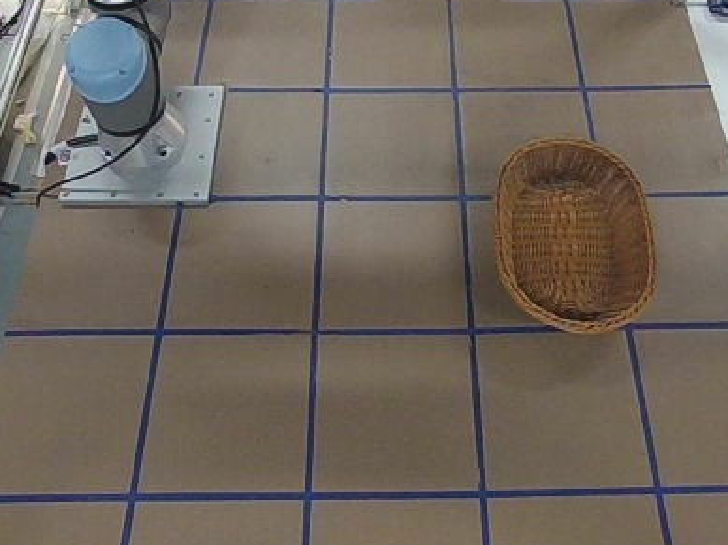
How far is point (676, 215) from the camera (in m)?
1.159
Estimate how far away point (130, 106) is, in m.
1.068
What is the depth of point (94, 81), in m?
1.020
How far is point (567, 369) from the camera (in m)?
1.030
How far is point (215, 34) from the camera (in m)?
1.372
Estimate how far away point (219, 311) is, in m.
1.083
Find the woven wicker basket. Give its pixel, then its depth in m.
(574, 217), 1.141 m
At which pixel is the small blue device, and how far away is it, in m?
(723, 4), 1.493 m
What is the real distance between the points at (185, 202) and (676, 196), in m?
0.839
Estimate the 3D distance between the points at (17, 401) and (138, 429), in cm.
18.7
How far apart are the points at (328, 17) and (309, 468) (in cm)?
87.9
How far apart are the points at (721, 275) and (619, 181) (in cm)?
21.8
